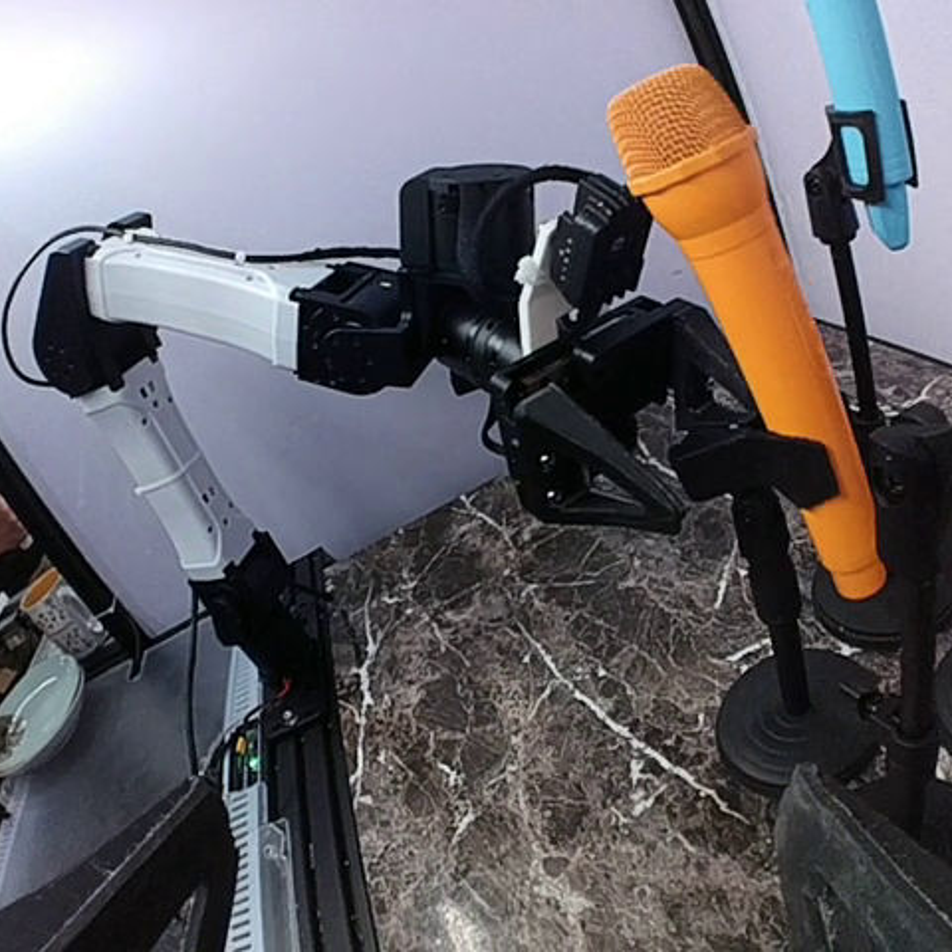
1. Pushing the bare black clip stand at (865, 623) leftward: does that bring it nearer the image centre?
Yes.
2. Suppose someone at the camera is told the blue microphone at (847, 28) is leftward of the orange microphone at (685, 139). Were they told the truth?
No.
3. If a laser pointer held at the blue microphone at (847, 28) put its dot on the orange microphone at (685, 139), in which direction across the image was it shining, right or left?
Left.
